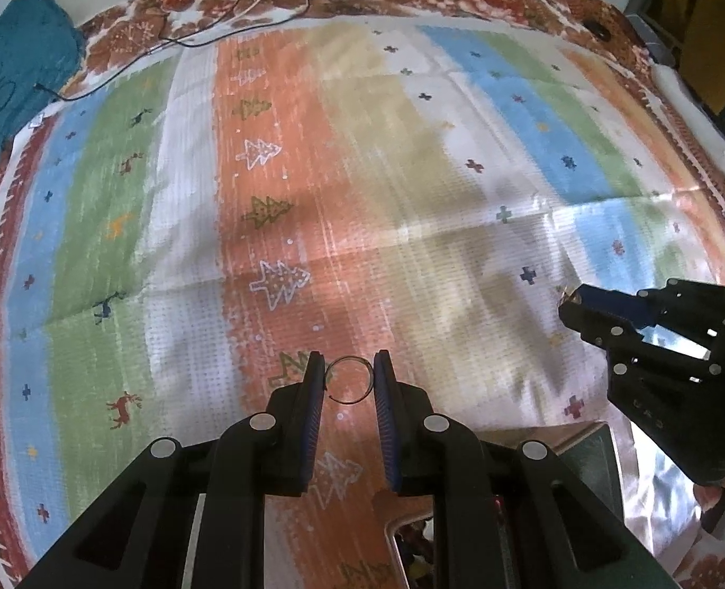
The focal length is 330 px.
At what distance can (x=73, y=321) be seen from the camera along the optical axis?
0.636 feet

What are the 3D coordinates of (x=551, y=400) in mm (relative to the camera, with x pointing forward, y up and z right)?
(210, -82, 145)

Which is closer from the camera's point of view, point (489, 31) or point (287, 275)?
point (287, 275)

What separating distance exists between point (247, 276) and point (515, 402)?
0.705 feet

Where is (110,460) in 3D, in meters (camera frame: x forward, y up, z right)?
(0.162, -0.125, -0.182)

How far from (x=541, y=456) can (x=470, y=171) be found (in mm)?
267

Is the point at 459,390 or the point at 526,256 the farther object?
the point at 526,256

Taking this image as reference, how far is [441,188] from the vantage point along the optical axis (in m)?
0.265

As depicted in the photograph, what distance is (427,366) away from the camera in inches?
8.47

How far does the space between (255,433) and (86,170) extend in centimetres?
38.0

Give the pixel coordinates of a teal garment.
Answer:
(9, 88)

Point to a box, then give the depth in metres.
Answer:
(591,458), 0.150 metres

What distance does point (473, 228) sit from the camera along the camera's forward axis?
0.254 metres

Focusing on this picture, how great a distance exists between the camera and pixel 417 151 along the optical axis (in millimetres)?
280

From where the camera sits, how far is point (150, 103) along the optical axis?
0.948 ft

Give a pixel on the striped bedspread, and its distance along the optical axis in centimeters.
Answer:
(396, 188), 26.3 centimeters

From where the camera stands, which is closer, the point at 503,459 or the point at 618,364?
the point at 503,459

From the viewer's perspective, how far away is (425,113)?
0.303 m

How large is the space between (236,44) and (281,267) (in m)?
0.375

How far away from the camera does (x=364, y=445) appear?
0.627 ft
